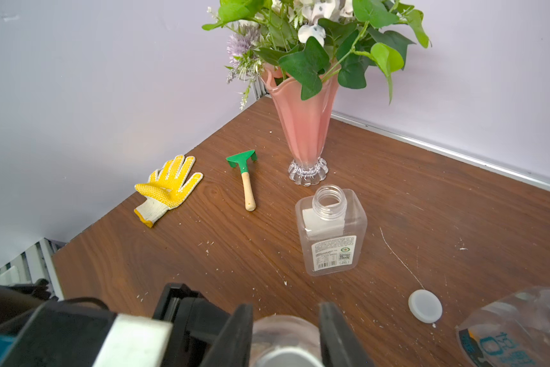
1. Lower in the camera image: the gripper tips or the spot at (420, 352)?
the spot at (420, 352)
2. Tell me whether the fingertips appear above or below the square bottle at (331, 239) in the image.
below
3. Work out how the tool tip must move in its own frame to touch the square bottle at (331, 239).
6.9 cm right / 8.7 cm down / 16.5 cm forward
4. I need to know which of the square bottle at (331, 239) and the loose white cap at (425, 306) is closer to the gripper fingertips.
square bottle
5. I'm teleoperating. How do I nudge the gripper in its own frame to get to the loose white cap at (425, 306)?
21.6 cm right / 19.1 cm down / 15.3 cm forward
